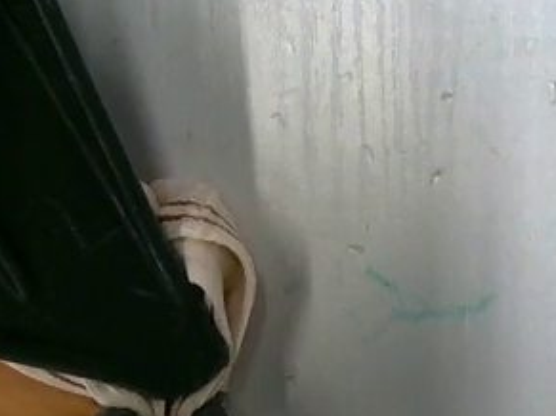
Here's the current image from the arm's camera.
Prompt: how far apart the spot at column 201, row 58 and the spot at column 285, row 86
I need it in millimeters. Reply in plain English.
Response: The spot at column 285, row 86 lies at a distance from the spot at column 201, row 58 of about 18 millimetres.

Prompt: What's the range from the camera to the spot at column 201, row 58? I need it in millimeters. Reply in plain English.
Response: The scene depth at the spot at column 201, row 58 is 148 millimetres.

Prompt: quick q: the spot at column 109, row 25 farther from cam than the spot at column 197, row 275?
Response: yes

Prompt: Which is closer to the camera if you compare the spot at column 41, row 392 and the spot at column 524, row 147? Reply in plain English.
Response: Depth-wise, of the spot at column 41, row 392 and the spot at column 524, row 147, the nearer is the spot at column 524, row 147.

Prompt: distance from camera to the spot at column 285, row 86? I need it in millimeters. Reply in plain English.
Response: The camera sees the spot at column 285, row 86 at a depth of 144 millimetres.

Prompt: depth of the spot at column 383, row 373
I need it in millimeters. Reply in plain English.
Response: Measured from the camera, the spot at column 383, row 373 is 145 millimetres away.

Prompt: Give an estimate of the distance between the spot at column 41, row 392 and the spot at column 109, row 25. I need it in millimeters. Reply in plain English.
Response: Straight-line distance, the spot at column 41, row 392 to the spot at column 109, row 25: 80 millimetres.

